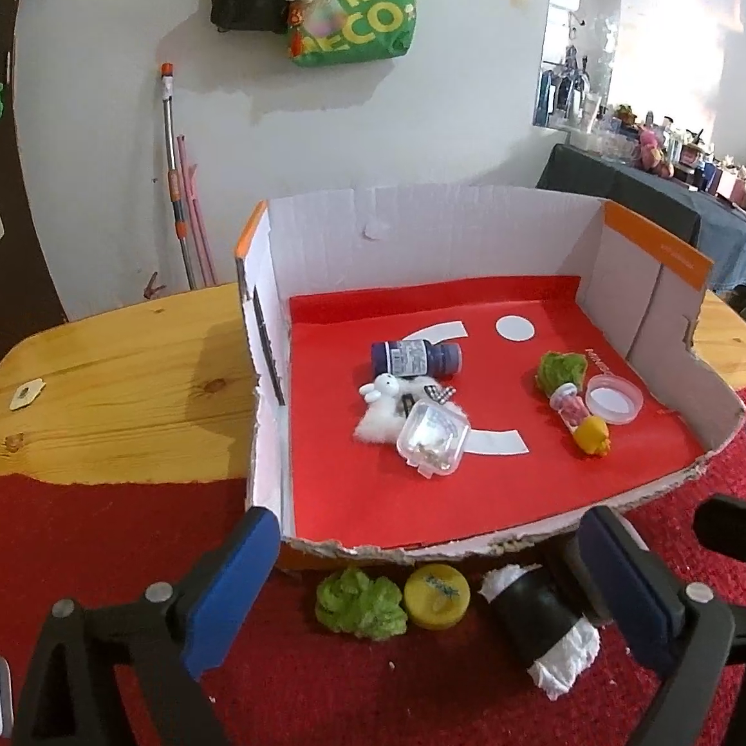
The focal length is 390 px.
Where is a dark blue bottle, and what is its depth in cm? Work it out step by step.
Position in the image: (414, 358)
Opposite edges: (371, 359), (461, 359)
Size in pixels = 461 - 371 = 90 px
Physical size ≈ 5.9 cm
Distance = focal length * physical size / size in pixels = 390 * 5.9 / 90 = 25.6 cm
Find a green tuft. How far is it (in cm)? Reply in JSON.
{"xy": [560, 371], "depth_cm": 24.7}
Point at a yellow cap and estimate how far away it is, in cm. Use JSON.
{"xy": [436, 595], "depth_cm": 15.5}
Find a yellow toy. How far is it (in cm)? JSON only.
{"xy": [593, 435], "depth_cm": 21.5}
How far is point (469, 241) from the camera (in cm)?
29.2
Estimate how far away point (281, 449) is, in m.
0.216
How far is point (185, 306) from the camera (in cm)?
33.6
